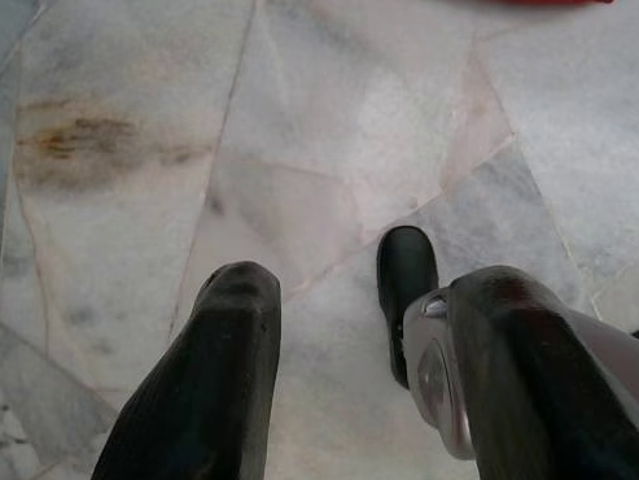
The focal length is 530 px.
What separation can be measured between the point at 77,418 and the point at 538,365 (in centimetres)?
73.1

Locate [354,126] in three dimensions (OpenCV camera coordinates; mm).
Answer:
(42, -138, 640)

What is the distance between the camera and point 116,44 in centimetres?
66.6

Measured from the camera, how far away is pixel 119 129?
26.28 inches

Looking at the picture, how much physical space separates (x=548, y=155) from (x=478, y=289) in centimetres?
59.9

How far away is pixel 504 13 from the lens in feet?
2.054

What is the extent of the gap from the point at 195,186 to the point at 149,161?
6.6cm

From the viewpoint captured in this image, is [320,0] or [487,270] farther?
[320,0]

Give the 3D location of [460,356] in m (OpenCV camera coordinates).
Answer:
(0.026, 0.022, 0.096)

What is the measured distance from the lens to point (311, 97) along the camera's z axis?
25.36 inches

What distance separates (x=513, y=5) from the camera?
626mm

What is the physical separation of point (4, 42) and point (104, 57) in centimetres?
13.2

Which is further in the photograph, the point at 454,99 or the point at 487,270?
the point at 454,99

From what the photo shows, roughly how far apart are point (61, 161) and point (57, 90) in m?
0.090

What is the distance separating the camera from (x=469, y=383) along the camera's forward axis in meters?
0.089

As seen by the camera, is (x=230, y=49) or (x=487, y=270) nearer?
(x=487, y=270)

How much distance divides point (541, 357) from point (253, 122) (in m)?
0.617

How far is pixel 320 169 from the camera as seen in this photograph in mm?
645

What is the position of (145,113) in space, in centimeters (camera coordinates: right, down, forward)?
(-21.8, -15.9, 66.4)

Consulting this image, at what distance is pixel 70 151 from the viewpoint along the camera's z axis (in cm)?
67.3

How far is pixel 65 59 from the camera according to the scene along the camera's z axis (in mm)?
672
